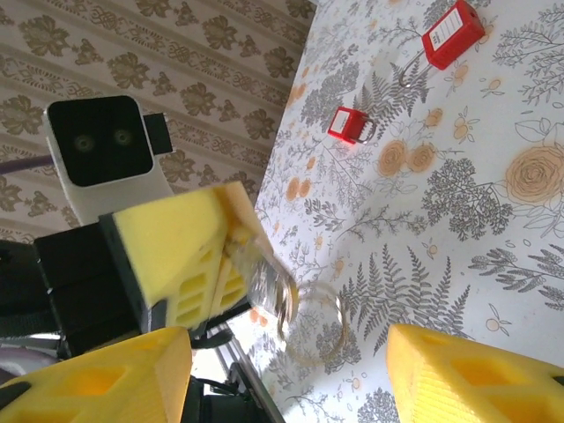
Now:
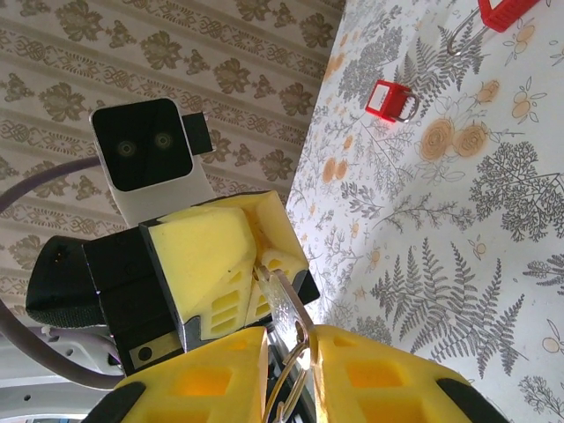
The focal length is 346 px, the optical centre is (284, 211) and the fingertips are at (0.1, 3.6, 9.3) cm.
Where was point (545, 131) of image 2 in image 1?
[480, 149]
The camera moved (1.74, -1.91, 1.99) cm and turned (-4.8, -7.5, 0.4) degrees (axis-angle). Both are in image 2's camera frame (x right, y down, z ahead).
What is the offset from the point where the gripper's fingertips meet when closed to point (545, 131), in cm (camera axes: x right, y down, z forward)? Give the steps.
In image 1: (480, 149)
Lens distortion: small
With the camera's turn undone = (480, 149) rotated by (4.8, 7.5, -0.4) degrees = (549, 110)
Disparity in y = 110 − 131 = -21 px
Pixels from centre = 110 − 211 = -101 px
Depth = (focal length × move down − pixels from centre × move ahead) / disparity = (346 × (-1.91) − (-101) × 1.99) / (-21) = (-660.86 − (-200.99)) / (-21) = -459.87 / (-21) = 21.9 cm
Right of the camera ≈ 16.8 cm
Down from the camera ≈ -5.1 cm
From the fingertips = (right, down, depth) − fingertips = (16.8, -5.1, 21.9) − (0.1, 3.6, 9.3) = (16.7, -8.7, 12.6) cm
If I closed now, would that point be between the fingertips? no
